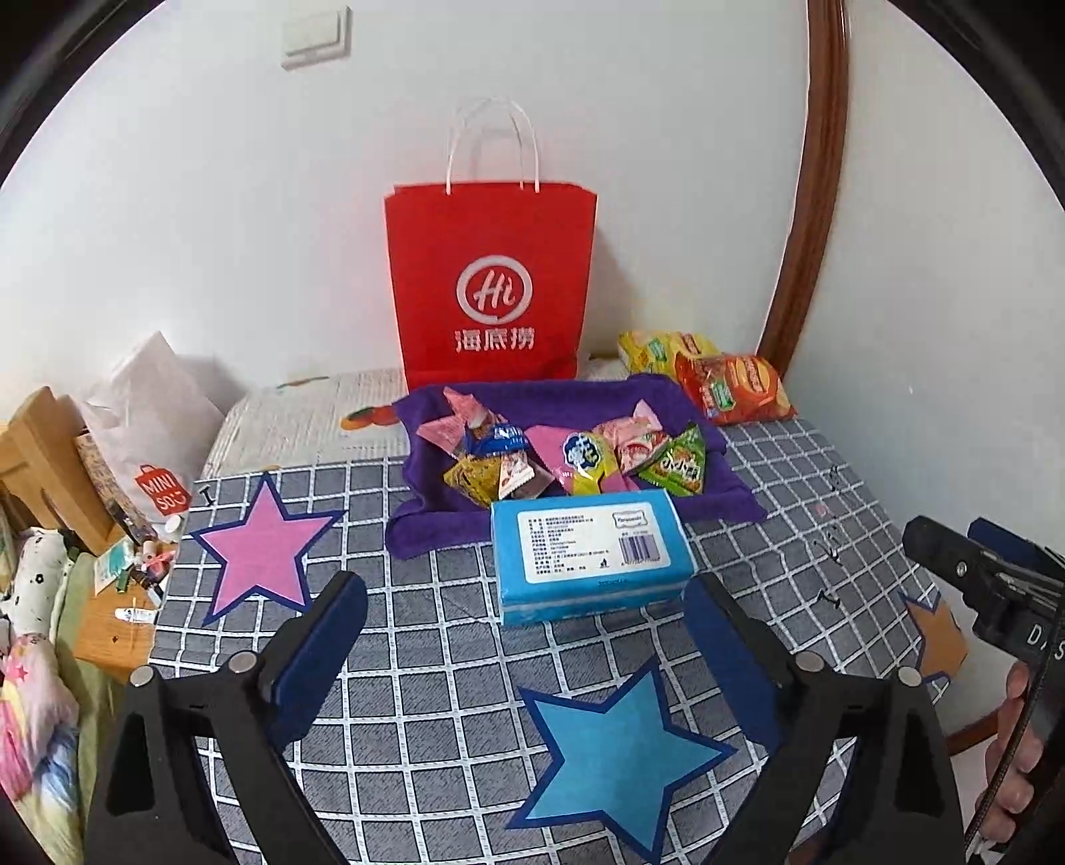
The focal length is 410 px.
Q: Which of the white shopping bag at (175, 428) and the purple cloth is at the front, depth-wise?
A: the purple cloth
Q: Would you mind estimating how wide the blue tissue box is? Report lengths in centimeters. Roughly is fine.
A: 10 cm
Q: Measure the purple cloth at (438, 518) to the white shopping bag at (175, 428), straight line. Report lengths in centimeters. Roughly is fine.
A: 43 cm
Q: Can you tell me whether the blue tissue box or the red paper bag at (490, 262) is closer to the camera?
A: the blue tissue box
